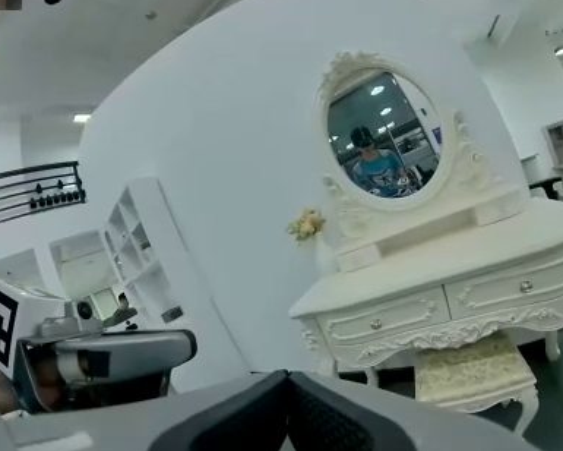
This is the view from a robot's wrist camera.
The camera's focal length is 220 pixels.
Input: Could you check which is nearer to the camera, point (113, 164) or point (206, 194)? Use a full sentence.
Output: Comparing point (113, 164) with point (206, 194), the nearer to the camera is point (206, 194).
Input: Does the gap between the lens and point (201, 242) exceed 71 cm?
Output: yes
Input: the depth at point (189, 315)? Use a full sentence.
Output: Judging by eye, point (189, 315) is 143 cm from the camera.
